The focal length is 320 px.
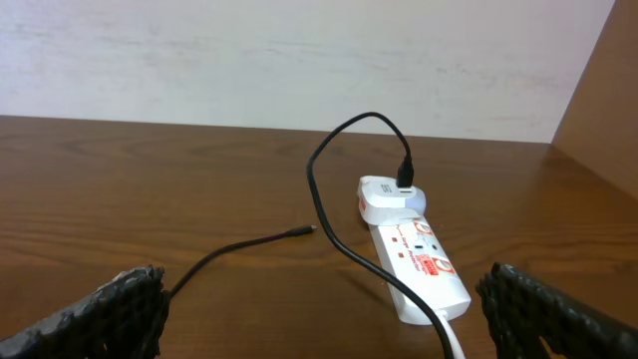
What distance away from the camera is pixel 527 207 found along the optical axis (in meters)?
0.450

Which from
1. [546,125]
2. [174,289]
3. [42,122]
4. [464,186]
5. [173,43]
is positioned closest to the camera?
[174,289]

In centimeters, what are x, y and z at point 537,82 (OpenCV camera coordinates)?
(41.7, -18.0, 60.3)

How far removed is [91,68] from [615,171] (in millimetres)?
891

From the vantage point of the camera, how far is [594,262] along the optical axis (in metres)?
0.362

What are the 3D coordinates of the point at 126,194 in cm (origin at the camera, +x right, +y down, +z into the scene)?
(-23.8, 2.1, 40.3)

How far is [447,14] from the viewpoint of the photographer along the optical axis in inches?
20.95

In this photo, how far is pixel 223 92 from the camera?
22.52 inches

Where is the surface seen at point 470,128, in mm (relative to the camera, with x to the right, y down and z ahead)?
(307, -100, 642)

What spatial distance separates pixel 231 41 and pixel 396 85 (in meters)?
0.295

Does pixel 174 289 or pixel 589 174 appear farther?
pixel 589 174

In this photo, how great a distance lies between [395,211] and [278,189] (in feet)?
0.543

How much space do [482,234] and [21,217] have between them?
52.8 centimetres

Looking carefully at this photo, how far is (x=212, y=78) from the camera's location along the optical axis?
55.9 centimetres

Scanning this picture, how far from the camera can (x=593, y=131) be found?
0.573m

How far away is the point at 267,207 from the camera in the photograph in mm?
403

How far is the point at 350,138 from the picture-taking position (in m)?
0.603

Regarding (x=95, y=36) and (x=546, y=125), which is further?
(x=546, y=125)

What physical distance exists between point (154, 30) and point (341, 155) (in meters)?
0.362

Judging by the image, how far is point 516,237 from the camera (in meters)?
0.390

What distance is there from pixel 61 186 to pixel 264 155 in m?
0.271

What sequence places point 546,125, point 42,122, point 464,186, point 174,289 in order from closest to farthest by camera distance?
1. point 174,289
2. point 464,186
3. point 42,122
4. point 546,125

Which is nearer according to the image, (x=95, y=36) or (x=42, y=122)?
(x=95, y=36)
